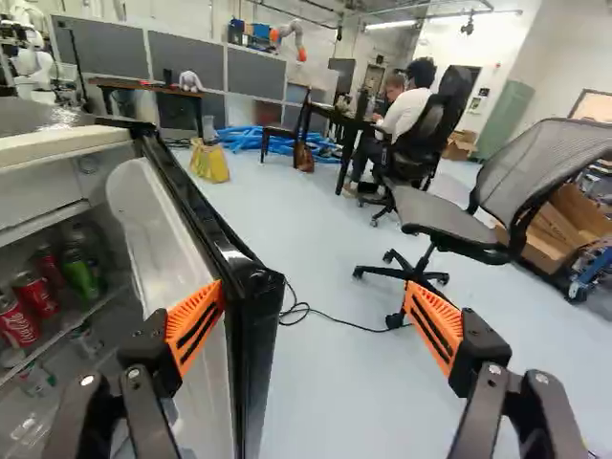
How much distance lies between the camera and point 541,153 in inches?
36.94

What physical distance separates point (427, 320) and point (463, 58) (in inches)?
303.74

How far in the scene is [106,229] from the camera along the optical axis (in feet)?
1.824

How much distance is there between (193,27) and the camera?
5.848 m

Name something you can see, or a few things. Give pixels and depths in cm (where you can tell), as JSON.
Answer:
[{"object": "green can", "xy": [82, 273], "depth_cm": 50.2}, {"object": "mesh office chair", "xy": [449, 224]}]

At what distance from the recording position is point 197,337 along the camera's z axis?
0.459 feet

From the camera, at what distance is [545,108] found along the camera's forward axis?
17.261 feet

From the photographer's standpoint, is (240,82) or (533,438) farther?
(240,82)

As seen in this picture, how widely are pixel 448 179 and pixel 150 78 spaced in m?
4.821

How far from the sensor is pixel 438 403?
897 millimetres

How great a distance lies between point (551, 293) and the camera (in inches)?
66.61

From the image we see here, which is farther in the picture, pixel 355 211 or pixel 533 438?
pixel 355 211

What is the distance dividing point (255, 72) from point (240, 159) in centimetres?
136.5

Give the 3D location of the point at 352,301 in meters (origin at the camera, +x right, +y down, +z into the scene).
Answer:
(0.203, 0.347, 1.268)

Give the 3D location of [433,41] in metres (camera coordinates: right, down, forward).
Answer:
(3.070, -5.156, 5.823)

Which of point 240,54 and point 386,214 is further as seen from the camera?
point 240,54

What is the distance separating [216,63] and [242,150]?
3.617 feet

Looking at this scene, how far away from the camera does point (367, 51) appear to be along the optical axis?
270.26 inches
